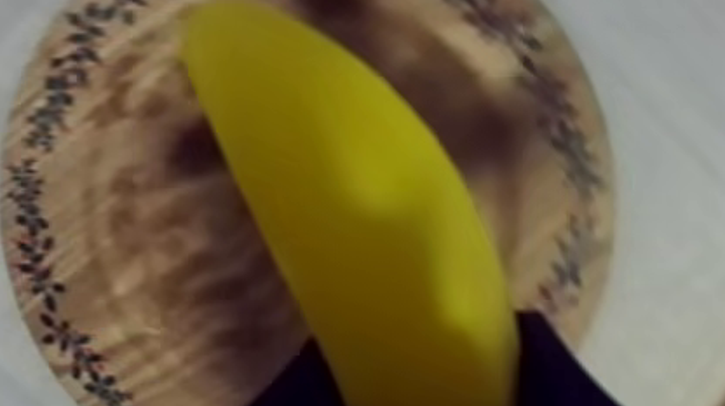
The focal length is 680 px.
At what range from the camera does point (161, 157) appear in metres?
0.319

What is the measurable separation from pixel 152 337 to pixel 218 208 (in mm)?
75

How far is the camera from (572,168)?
31.2 centimetres

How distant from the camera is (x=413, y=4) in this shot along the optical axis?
12.04 inches

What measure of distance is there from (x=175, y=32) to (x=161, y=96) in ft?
0.103

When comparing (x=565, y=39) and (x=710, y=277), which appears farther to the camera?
(x=710, y=277)

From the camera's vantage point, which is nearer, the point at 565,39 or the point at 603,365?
the point at 565,39

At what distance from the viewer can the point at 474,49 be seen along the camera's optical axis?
30.8 cm

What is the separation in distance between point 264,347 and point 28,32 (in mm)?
200

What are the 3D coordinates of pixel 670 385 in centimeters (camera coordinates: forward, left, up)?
(33.9, -16.8, -10.4)

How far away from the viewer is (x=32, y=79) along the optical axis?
0.306m

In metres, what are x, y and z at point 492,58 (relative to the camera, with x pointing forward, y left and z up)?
(0.308, -0.060, 0.068)

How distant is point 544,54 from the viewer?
30.5 centimetres

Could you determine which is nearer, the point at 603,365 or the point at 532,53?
the point at 532,53

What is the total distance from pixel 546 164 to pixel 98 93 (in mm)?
220

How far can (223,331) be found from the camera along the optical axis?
0.329 m

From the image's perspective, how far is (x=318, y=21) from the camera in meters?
0.309

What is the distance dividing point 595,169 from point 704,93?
0.260ft

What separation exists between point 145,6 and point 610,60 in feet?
0.754

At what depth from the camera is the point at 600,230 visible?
314 millimetres

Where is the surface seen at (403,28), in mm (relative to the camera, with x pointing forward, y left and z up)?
(309, -18, 81)
